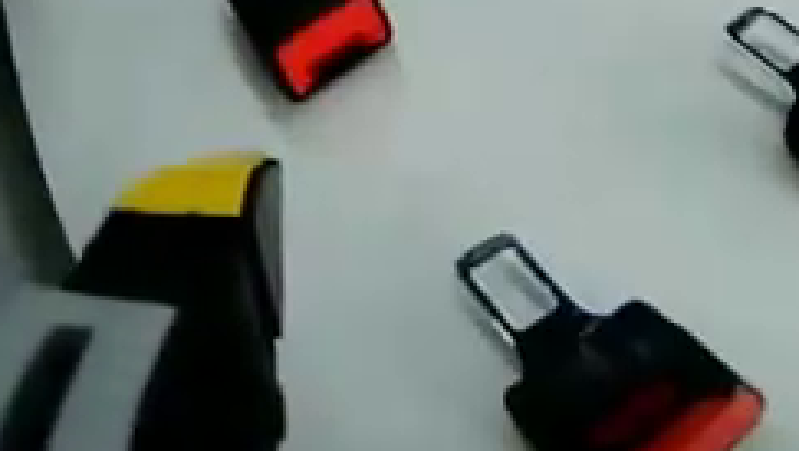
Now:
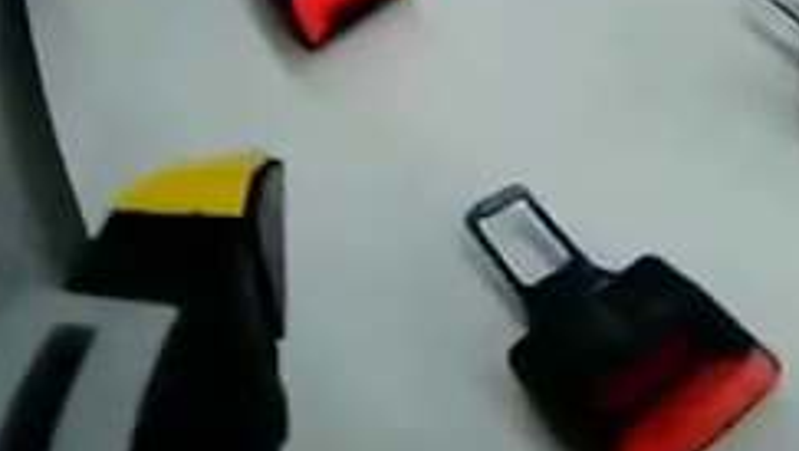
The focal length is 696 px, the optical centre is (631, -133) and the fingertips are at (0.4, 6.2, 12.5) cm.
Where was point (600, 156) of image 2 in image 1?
[585, 200]
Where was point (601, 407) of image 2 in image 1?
[593, 445]
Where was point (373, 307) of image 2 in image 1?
[369, 348]
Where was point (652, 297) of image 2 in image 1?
[639, 340]
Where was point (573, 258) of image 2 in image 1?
[562, 303]
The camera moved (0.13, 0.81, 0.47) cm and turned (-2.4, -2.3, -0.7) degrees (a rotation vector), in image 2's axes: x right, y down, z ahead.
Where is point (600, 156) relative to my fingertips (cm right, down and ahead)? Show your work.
Match in image 1: (585, 200)
Lens distortion: too large to triangulate
Estimated depth ≈ 19.2 cm
Right of the camera ≈ -0.9 cm
Down from the camera ≈ 8.5 cm
From the fingertips = (right, down, depth) - fingertips = (-0.9, 8.5, 19.2) - (0.4, 6.2, 12.5) = (-1.3, 2.3, 6.7) cm
Between the fingers? no
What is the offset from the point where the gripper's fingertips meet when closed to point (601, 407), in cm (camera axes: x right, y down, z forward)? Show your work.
Match in image 1: (593, 445)
Lens distortion: too large to triangulate
Estimated depth ≈ 11.3 cm
Right of the camera ≈ -0.6 cm
Down from the camera ≈ 11.3 cm
From the fingertips = (right, down, depth) - fingertips = (-0.6, 11.3, 11.3) - (0.4, 6.2, 12.5) = (-1.0, 5.1, -1.2) cm
Between the fingers? no
